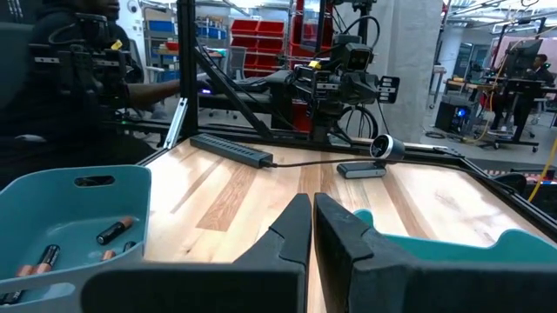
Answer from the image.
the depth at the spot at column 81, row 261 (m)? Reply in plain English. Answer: It's 0.32 metres away.
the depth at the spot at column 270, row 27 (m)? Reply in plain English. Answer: It's 5.03 metres away.
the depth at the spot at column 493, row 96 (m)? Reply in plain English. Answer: It's 4.34 metres away.
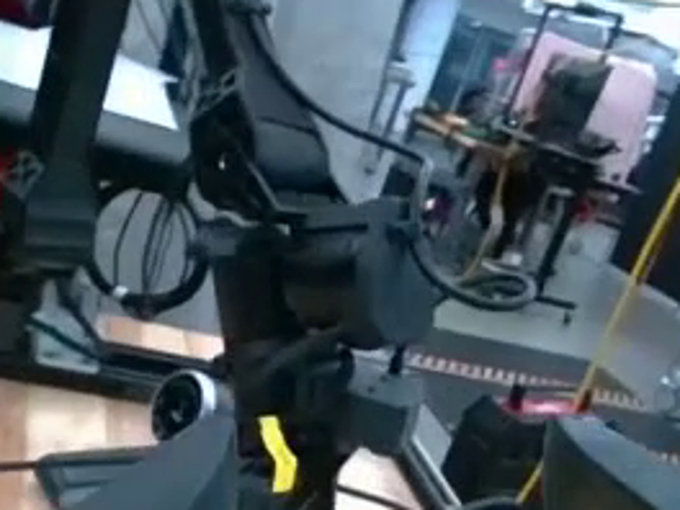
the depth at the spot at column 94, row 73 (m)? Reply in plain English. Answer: It's 0.62 metres away.
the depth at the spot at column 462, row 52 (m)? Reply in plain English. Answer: It's 5.38 metres away.
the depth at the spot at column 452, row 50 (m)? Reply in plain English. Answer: It's 5.39 metres away.
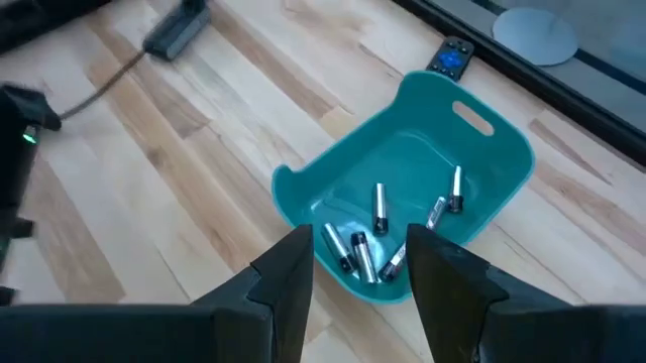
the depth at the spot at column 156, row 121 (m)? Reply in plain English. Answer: It's 0.39 metres away.
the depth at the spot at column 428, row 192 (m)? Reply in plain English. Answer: It's 0.34 metres away.
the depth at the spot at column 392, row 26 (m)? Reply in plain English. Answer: It's 0.46 metres away.
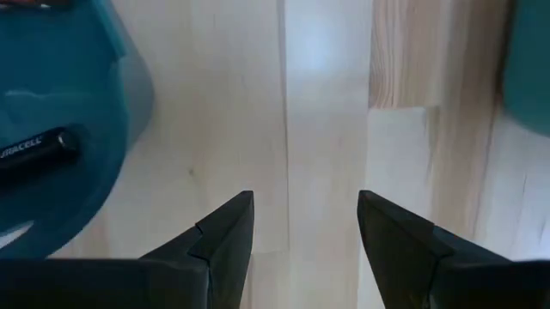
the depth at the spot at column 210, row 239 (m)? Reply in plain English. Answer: It's 0.07 metres away.
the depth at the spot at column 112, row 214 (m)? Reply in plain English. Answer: It's 0.14 metres away.
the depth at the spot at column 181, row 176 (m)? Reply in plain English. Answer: It's 0.14 metres away.
